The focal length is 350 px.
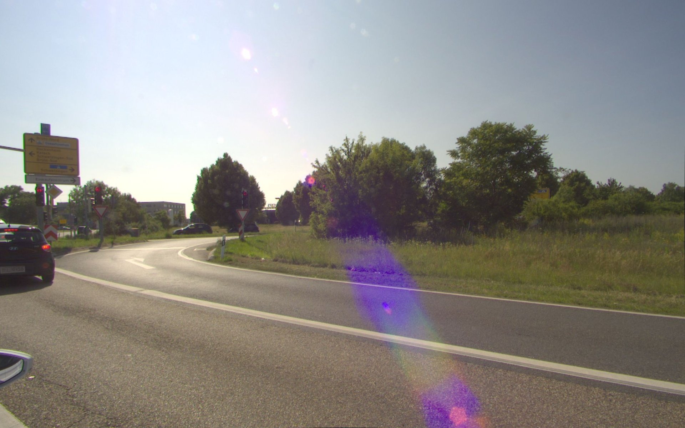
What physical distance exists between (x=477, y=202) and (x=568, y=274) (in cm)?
1972

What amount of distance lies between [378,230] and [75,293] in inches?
863

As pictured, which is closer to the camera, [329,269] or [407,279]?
[407,279]

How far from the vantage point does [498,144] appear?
99.8 feet

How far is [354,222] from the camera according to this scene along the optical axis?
2344 cm

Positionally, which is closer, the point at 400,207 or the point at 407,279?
the point at 407,279

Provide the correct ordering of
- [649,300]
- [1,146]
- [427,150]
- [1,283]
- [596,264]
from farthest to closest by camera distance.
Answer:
[427,150], [1,146], [596,264], [1,283], [649,300]

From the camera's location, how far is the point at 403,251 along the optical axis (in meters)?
14.6

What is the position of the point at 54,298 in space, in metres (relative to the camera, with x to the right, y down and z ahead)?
(-5.75, 1.50, 6.98)

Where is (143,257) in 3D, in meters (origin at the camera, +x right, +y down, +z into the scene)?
(-8.50, 1.52, 14.94)

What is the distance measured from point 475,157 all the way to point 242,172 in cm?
3029

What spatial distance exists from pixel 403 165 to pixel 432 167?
326 inches

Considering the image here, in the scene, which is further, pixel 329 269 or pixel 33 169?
pixel 33 169

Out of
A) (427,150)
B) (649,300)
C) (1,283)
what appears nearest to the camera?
(649,300)

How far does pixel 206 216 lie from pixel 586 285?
45.1 metres

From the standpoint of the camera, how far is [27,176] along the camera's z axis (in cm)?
2012

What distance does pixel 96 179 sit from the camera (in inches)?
2324

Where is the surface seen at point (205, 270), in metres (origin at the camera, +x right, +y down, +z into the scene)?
(-4.44, 1.56, 11.35)

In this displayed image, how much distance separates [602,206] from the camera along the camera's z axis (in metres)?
45.5

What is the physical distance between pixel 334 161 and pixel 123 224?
56190mm

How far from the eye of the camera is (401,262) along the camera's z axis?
1183cm

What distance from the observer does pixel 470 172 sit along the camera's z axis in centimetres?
3008

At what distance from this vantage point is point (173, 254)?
1624 cm
